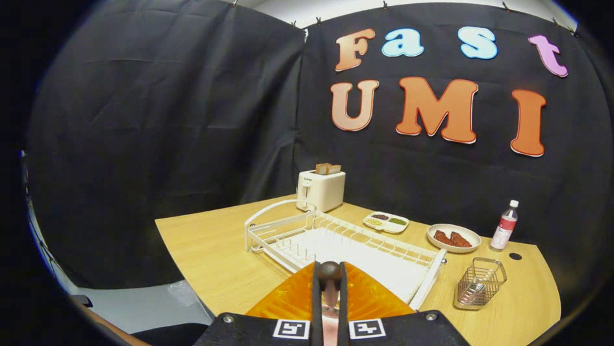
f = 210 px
What depth would a depth sensor at the camera report for the orange plate at (283, 302) in millimetres? Leave out the unit. 83
Guess how far the white toaster at (320, 190) is from the lens. Give it in millimetres. Leave out the unit. 717
please estimate depth for the bottle at (505, 225)
Give it in millimetres. Leave out the unit. 401
